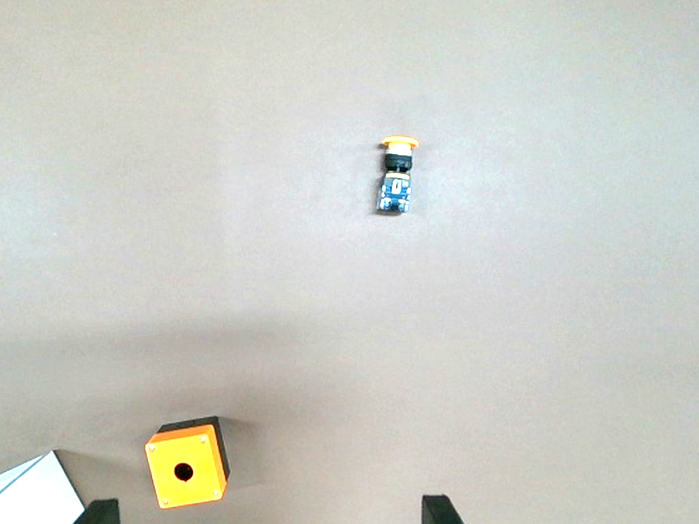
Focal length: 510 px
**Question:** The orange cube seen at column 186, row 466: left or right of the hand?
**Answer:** Looks like left.

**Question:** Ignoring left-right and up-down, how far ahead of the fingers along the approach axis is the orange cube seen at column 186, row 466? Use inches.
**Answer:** About 16 inches along the axis.

